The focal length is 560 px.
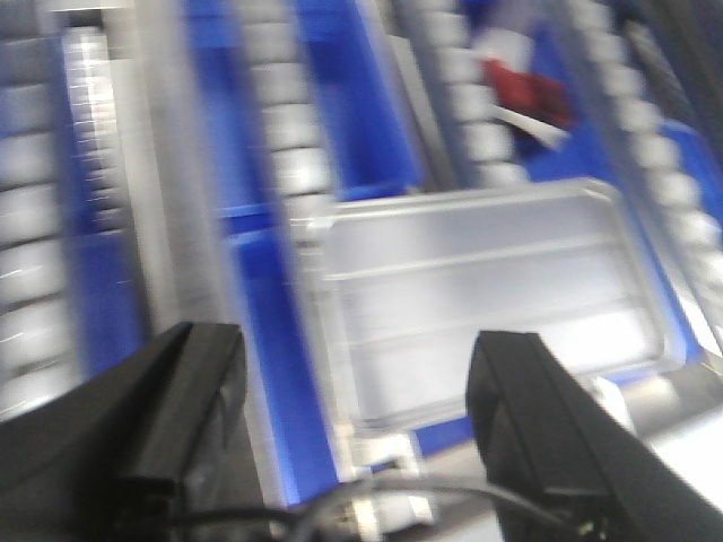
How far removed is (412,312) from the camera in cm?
34.2

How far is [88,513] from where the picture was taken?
7.7cm

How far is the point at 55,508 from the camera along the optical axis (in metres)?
0.069

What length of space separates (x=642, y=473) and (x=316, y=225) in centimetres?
27.5

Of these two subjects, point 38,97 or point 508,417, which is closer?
point 508,417

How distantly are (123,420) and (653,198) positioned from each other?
1.484 ft

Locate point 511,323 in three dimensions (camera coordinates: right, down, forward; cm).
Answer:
(10.3, 4.9, 35.3)

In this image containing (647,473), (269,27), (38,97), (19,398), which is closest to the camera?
(647,473)

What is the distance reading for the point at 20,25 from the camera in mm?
389

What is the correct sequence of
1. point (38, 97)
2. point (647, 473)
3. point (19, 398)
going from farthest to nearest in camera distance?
point (38, 97) → point (19, 398) → point (647, 473)

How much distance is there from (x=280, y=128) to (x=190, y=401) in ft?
1.069

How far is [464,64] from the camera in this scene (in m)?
0.517

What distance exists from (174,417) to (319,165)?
314 mm

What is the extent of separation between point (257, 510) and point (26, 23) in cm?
41.7

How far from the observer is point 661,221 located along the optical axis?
0.436m

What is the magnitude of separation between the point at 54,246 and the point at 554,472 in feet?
1.006

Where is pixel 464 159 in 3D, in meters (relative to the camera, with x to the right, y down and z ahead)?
(0.100, -0.073, 0.477)

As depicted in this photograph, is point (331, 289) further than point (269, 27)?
No

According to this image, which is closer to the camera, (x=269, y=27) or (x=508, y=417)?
(x=508, y=417)

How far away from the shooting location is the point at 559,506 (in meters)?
0.079

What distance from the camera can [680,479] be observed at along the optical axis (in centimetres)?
7.9

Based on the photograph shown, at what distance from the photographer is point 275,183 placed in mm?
376

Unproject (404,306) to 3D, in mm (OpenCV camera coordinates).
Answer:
(35, 38, 341)
